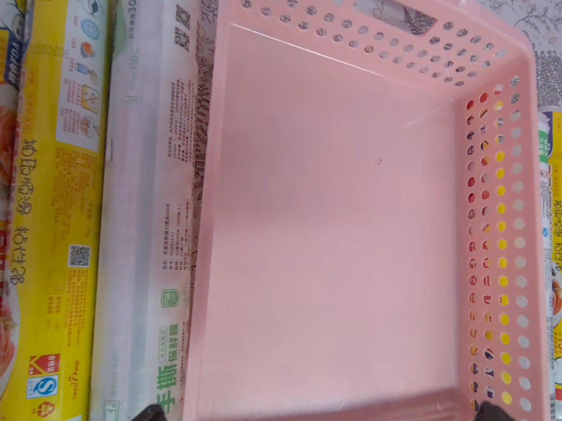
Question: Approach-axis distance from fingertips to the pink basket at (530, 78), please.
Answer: Approx. 23.0cm

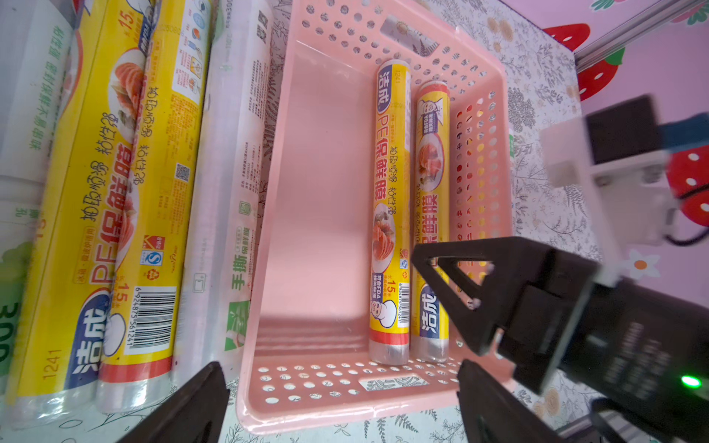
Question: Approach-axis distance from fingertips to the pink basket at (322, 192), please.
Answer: Approx. 18.7cm

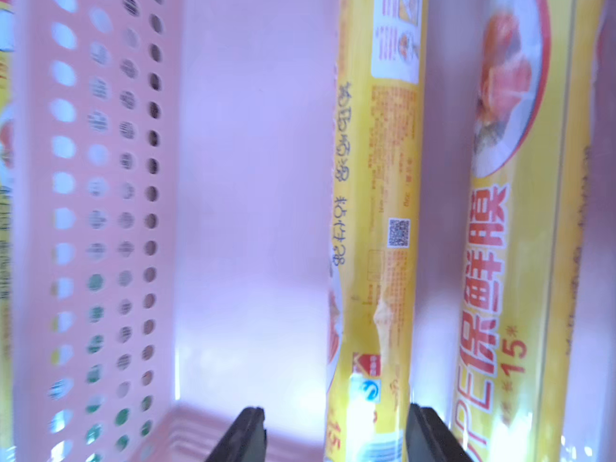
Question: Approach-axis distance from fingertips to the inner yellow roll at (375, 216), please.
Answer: Approx. 5.7cm

